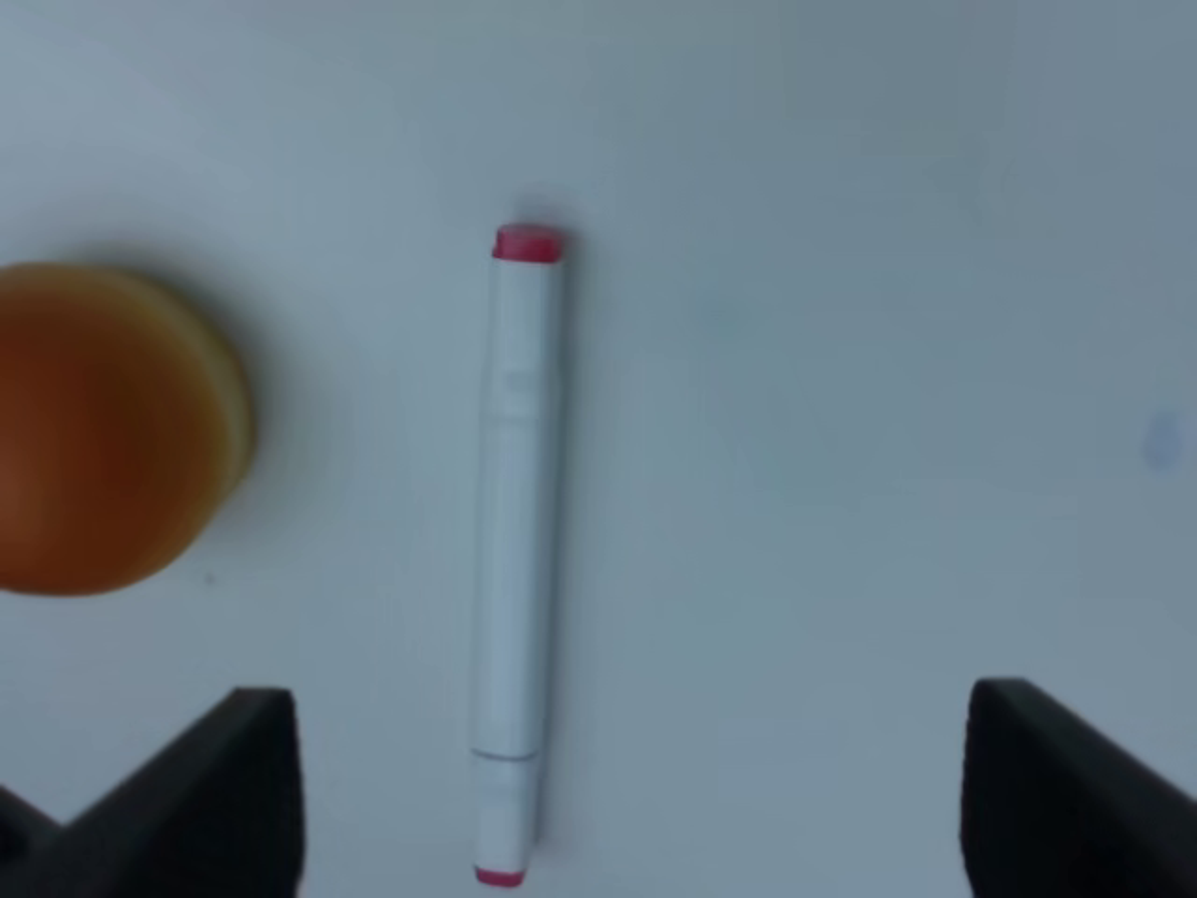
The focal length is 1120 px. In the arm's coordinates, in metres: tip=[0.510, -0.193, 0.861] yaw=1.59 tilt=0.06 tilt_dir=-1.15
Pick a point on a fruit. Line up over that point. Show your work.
Fruit: pixel (105, 425)
Where the gripper would land: (646, 360)
Error right in the picture ≈ -0.096 m
Error up in the picture ≈ 0.000 m
Picture right, in the arm's axes = (cos(yaw), sin(yaw)) = (cos(1.59), sin(1.59)) = (-0.019, 1.000)
Picture up, in the arm's axes = (-sin(yaw), cos(yaw)) = (-1.000, -0.019)
Move = error right * picture right + error up * picture up = -0.096 * (-0.019, 1.000) + 0.000 * (-1.000, -0.019) = (0.002, -0.096) m
Goal = tip + move = (0.510, -0.193) + (0.002, -0.096) = (0.512, -0.289) m
Length of the move = sqrt(0.002^2 + (-0.096)^2) = 0.096 m
Lined up to begin with (within 0.02 m)? 0.096 >= 0.02, so no
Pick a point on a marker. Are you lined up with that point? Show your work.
Marker: pixel (515, 564)
Where the gripper would land: (646, 360)
Error right in the picture ≈ -0.028 m
Error up in the picture ≈ -0.041 m
Picture right, in the arm's axes = (cos(yaw), sin(yaw)) = (cos(1.59), sin(1.59)) = (-0.019, 1.000)
Picture up, in the arm's axes = (-sin(yaw), cos(yaw)) = (-1.000, -0.019)
Move = error right * picture right + error up * picture up = -0.028 * (-0.019, 1.000) + (-0.041) * (-1.000, -0.019) = (0.042, -0.027) m
Goal = tip + move = (0.510, -0.193) + (0.042, -0.027) = (0.552, -0.220) m
Length of the move = sqrt(0.042^2 + (-0.027)^2) = 0.050 m
Lined up (within 0.02 m)? 0.050 >= 0.02, so no
